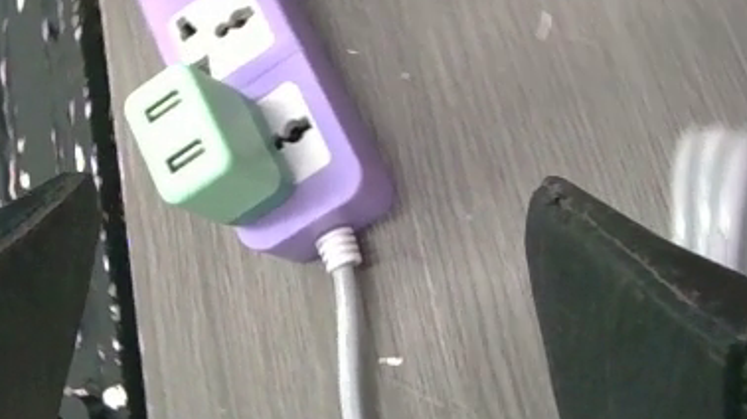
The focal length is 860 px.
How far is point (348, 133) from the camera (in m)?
0.28
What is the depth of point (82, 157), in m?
0.36
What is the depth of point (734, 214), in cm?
22.7
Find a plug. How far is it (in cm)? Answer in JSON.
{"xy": [200, 131], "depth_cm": 24.6}
